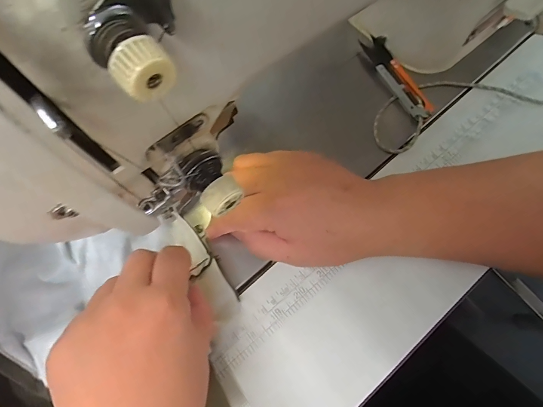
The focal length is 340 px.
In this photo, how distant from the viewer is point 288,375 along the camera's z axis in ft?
0.84

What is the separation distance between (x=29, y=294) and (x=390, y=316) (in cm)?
27.9

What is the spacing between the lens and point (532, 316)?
81.8 cm

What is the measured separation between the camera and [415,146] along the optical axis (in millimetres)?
300

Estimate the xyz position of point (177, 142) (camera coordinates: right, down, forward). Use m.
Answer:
(-0.042, -0.027, 0.152)

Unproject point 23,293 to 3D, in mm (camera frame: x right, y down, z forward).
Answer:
(-185, 67, 257)

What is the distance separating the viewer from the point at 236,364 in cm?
25.7

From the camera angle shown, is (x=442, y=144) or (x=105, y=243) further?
(x=442, y=144)

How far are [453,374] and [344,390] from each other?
0.602 feet

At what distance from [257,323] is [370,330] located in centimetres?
9.1

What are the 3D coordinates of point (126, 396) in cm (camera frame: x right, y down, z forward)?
(-7.1, 9.4, 16.7)

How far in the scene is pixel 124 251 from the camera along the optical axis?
26.9cm

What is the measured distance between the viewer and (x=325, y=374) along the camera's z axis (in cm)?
26.4

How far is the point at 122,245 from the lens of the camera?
269mm

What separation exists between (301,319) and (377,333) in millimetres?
63

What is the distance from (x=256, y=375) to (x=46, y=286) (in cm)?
17.5

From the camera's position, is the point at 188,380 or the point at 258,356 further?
the point at 258,356

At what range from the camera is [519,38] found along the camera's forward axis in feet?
1.10

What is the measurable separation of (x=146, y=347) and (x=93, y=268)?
0.12 meters

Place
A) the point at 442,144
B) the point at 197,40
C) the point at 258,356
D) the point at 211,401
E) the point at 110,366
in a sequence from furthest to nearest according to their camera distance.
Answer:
1. the point at 442,144
2. the point at 258,356
3. the point at 211,401
4. the point at 110,366
5. the point at 197,40

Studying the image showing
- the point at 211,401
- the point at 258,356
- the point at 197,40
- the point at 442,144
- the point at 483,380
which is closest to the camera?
the point at 197,40

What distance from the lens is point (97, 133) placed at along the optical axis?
0.12m

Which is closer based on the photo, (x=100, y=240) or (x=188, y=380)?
(x=188, y=380)
